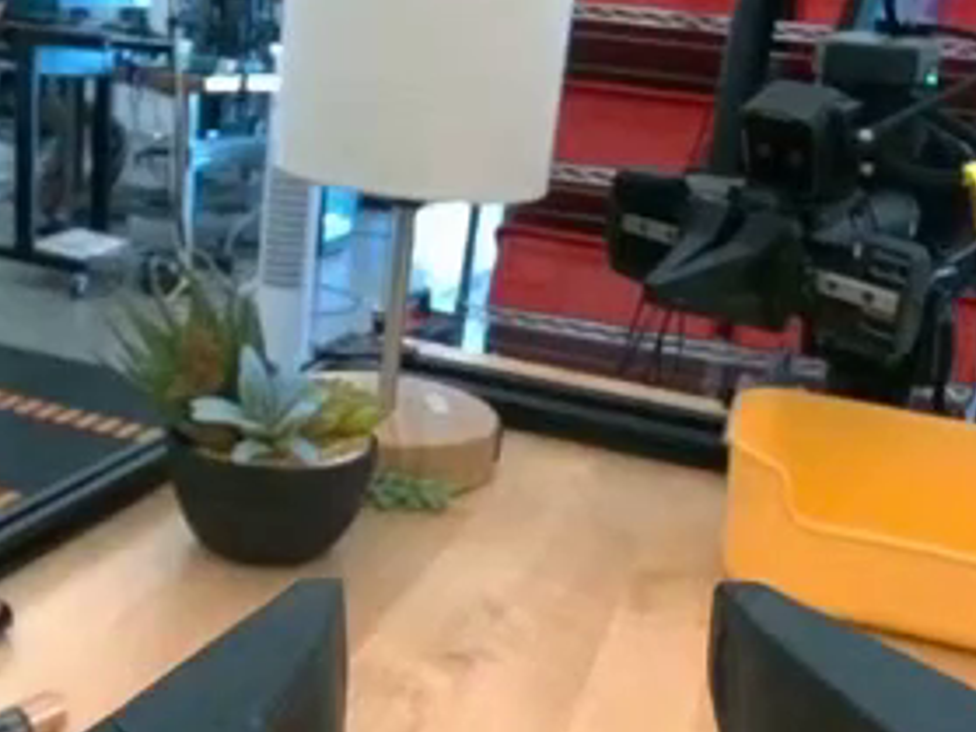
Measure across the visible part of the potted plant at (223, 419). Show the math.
Actual size ≈ 14.9 cm
Edges: (116, 333), (351, 521)
Apparent size = √((351 - 116)² + (521 - 333)²) = 301 px
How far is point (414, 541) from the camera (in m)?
0.598
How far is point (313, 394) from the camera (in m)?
0.521
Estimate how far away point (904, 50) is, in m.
0.586
